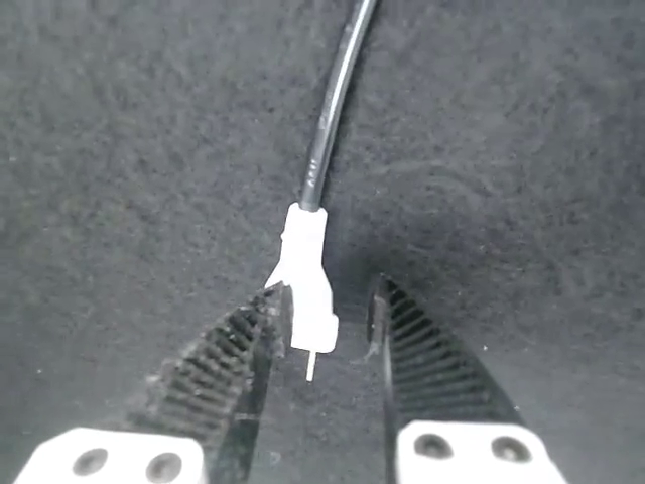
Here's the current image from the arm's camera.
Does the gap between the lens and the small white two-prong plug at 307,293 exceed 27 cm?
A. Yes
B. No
B. No
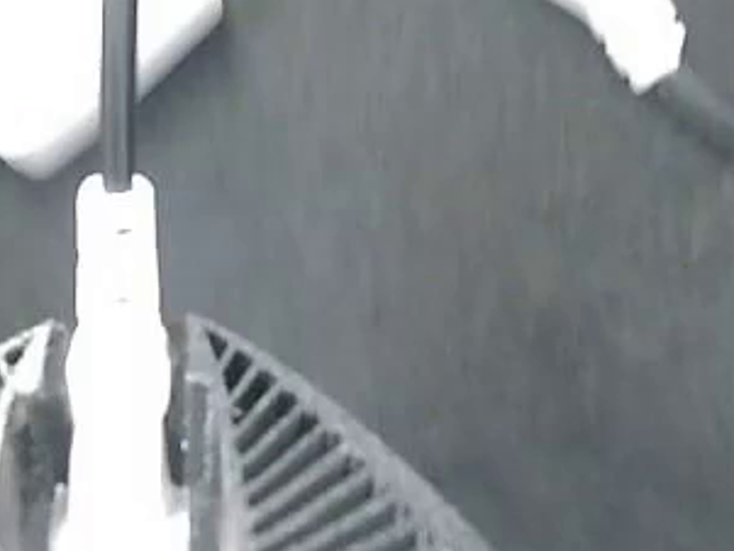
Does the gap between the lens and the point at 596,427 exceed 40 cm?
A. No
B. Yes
A. No
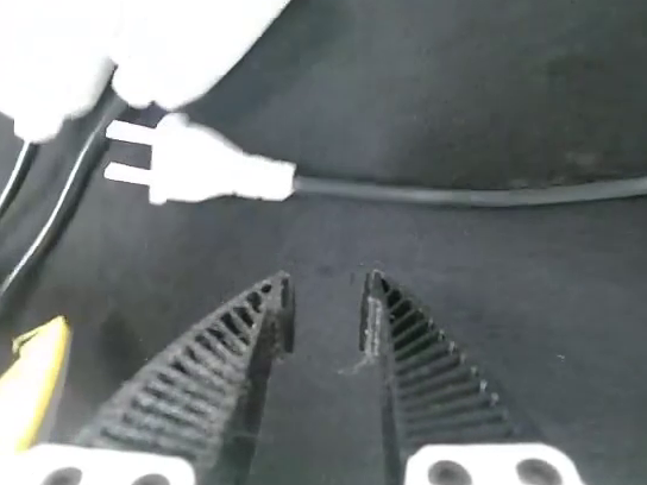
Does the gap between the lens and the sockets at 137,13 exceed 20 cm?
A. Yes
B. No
B. No
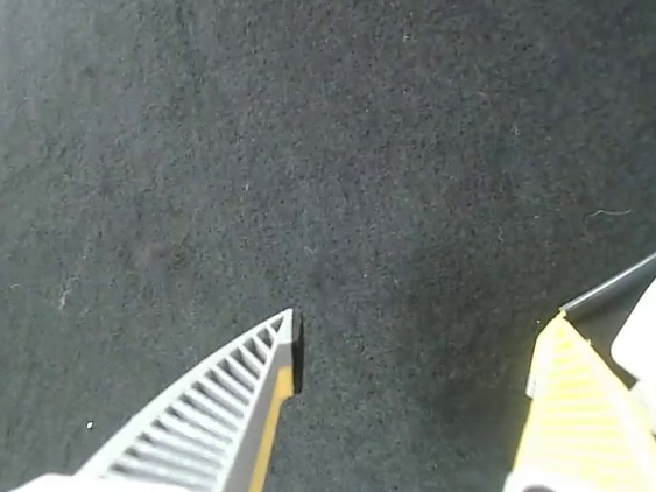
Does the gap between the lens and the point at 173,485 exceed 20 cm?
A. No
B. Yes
A. No
